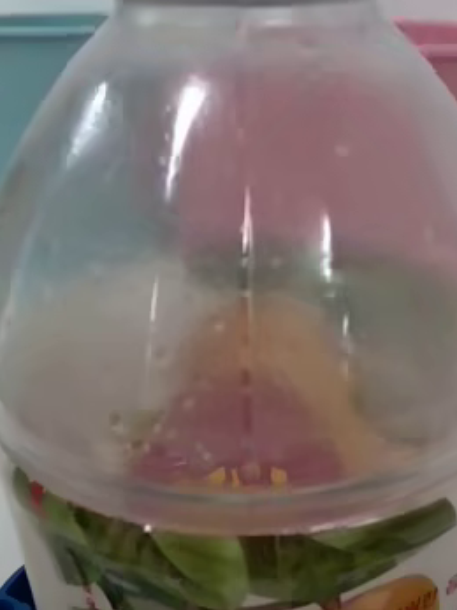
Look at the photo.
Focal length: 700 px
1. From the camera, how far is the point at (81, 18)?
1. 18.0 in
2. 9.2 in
1.
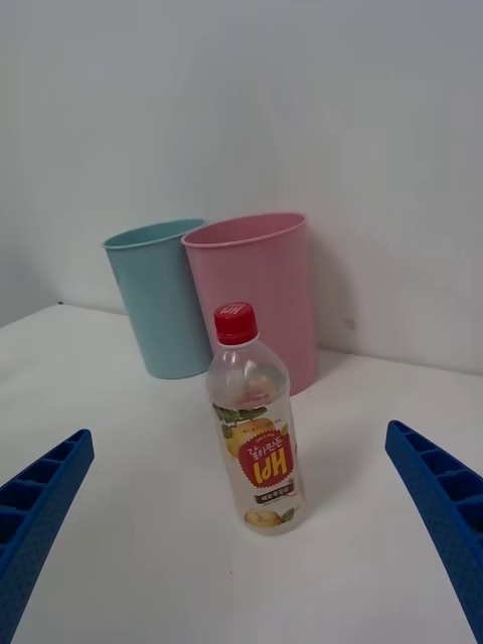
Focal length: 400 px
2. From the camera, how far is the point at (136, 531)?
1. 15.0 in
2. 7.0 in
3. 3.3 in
1.
